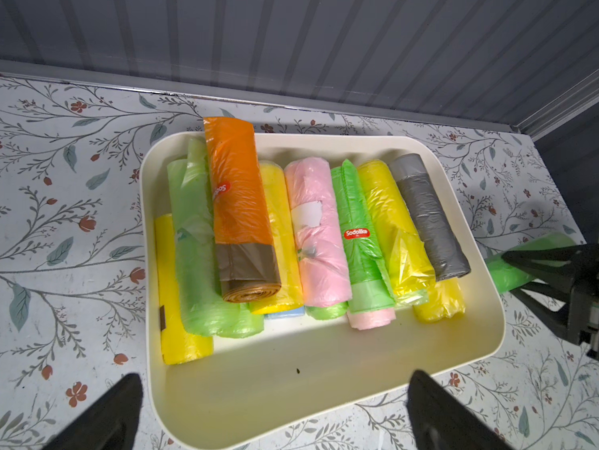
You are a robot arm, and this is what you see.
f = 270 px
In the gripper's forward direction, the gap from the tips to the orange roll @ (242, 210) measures 0.127 m.
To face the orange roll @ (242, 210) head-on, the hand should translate 0.023 m to the left and 0.011 m up.
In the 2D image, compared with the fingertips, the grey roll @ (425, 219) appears higher.
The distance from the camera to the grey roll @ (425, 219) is 0.301 m.
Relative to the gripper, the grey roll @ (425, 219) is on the right.
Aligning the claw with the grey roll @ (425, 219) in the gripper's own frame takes 0.171 m to the right and 0.034 m down.
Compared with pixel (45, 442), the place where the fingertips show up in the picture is higher.
